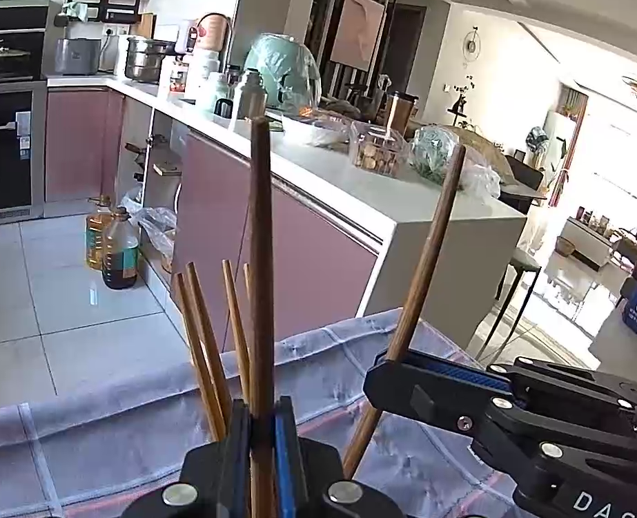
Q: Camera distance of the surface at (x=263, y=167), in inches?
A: 4.4
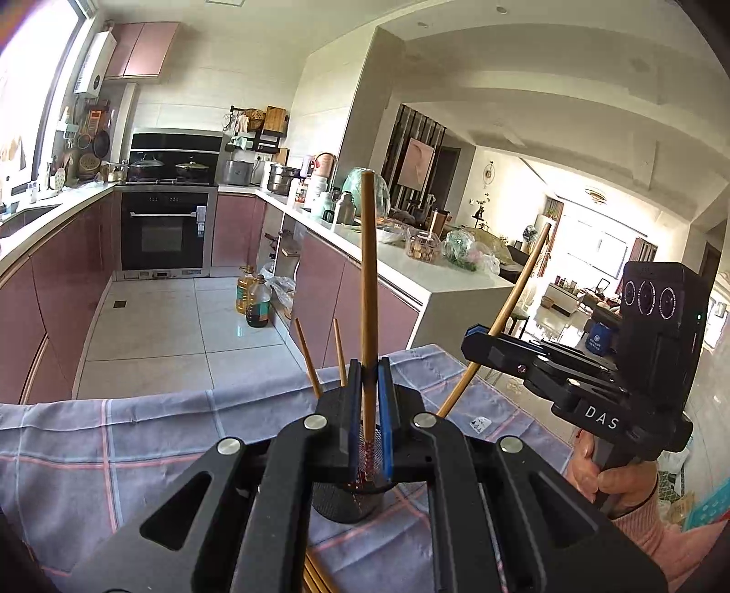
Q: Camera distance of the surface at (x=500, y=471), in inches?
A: 2.3
